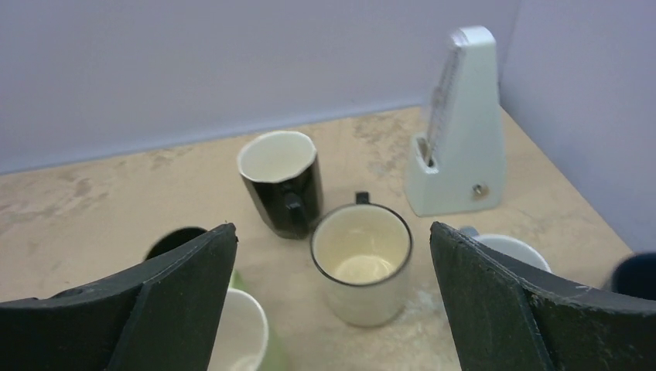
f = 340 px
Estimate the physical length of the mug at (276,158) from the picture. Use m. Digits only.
0.125

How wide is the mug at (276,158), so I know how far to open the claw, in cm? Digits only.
7.7

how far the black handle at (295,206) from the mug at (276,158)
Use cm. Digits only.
8.8

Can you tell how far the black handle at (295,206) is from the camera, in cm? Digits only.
31.6

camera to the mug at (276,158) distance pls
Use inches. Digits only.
15.0

